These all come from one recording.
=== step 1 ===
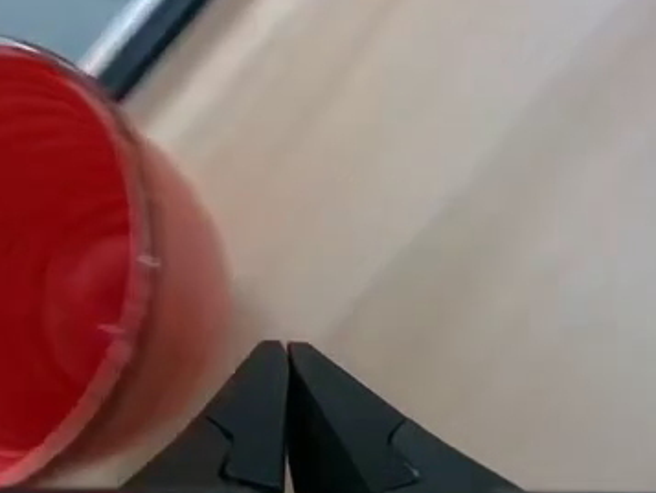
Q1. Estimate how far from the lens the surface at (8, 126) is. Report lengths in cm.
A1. 12.6 centimeters.

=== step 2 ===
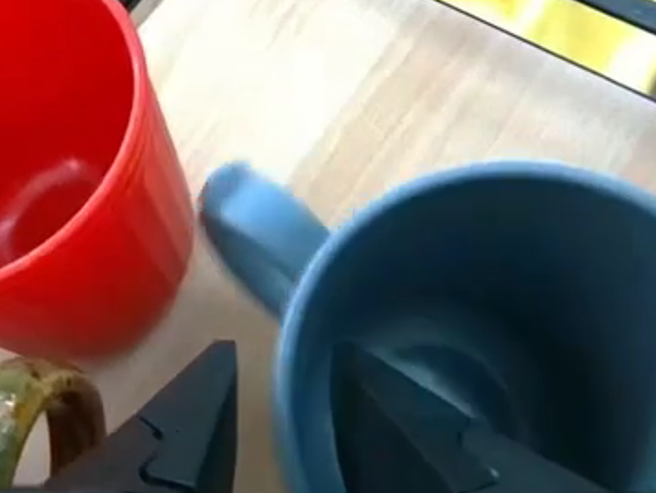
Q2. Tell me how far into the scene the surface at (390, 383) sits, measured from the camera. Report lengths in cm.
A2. 8.6 centimeters.

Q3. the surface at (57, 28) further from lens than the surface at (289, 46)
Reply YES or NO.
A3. NO.

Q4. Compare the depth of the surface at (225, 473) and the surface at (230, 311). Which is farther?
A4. The surface at (230, 311).

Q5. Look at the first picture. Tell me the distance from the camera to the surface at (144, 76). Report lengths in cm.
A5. 37.4 centimeters.

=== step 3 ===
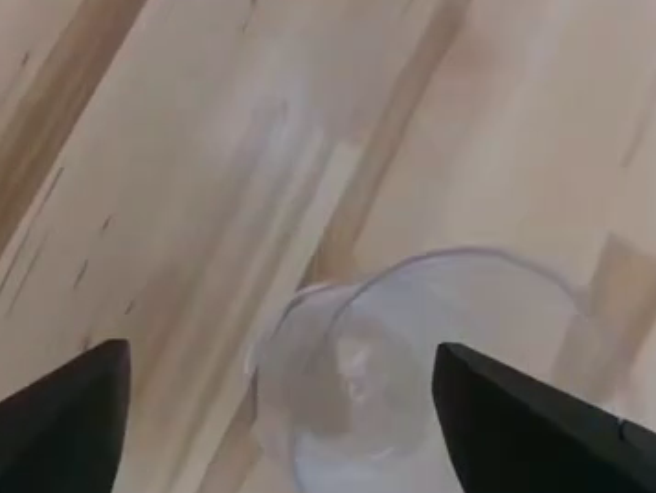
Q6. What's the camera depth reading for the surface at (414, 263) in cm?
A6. 20.7 centimeters.

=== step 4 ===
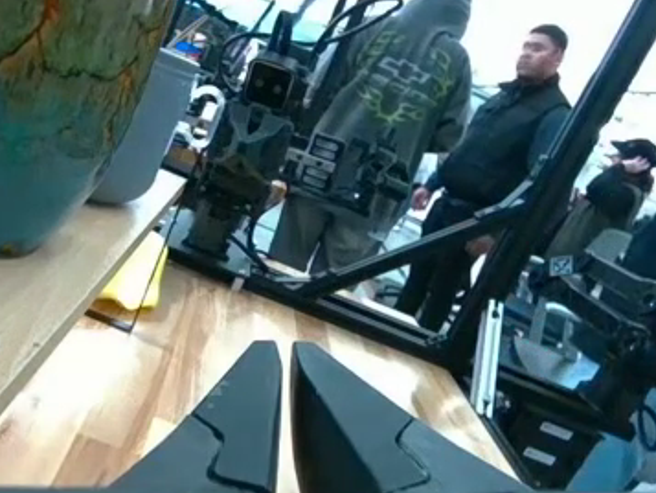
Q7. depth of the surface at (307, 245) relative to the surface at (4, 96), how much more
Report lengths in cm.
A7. 61.0 centimeters.

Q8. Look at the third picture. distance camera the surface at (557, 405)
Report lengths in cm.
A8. 8.3 centimeters.

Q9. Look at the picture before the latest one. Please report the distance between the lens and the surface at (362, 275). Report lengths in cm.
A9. 20.1 centimeters.

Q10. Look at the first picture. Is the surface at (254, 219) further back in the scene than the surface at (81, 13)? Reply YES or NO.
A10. NO.

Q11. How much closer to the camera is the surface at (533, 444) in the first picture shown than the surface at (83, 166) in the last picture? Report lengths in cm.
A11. 3.6 centimeters.

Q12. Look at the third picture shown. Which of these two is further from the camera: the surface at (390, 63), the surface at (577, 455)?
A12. The surface at (390, 63).

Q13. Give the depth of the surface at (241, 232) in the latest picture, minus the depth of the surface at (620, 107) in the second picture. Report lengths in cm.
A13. 56.5 centimeters.

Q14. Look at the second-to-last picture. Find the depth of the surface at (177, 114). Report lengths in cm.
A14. 18.8 centimeters.

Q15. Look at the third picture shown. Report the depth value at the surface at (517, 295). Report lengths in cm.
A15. 21.7 centimeters.

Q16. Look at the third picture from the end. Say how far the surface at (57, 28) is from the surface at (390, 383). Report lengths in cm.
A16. 12.7 centimeters.

